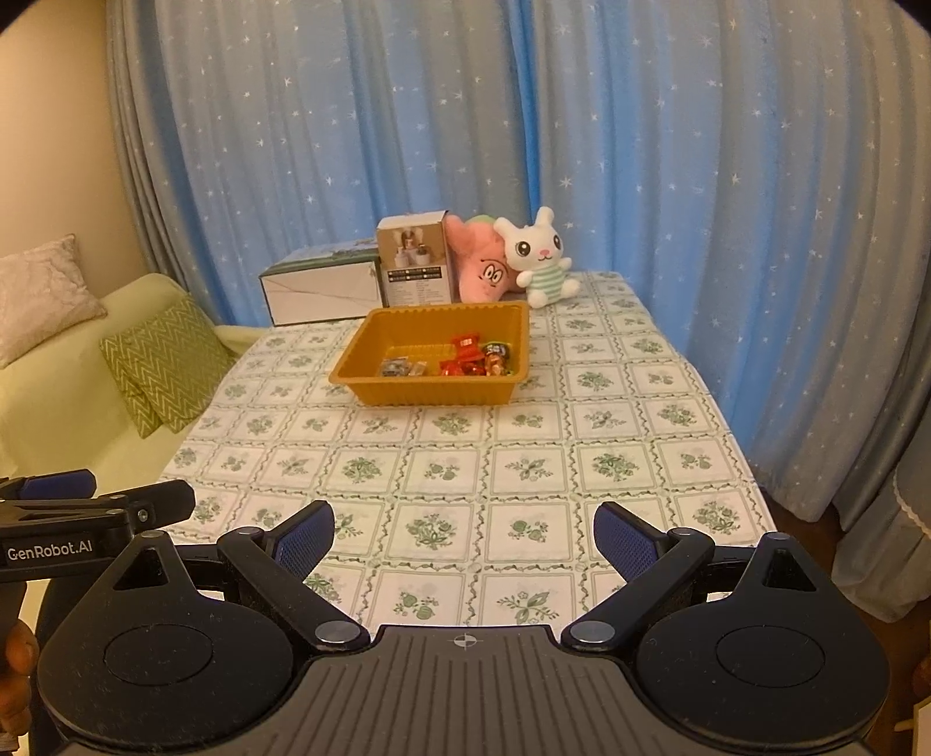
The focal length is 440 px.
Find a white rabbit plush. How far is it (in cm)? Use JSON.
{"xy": [531, 248], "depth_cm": 77.9}
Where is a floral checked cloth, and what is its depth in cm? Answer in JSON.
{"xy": [464, 510], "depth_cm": 46.1}
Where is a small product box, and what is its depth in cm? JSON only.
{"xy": [327, 282], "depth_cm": 85.3}
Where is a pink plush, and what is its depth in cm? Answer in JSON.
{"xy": [476, 245], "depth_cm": 82.9}
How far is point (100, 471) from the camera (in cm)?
106.3
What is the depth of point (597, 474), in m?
0.478
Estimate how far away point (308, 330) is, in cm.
87.2
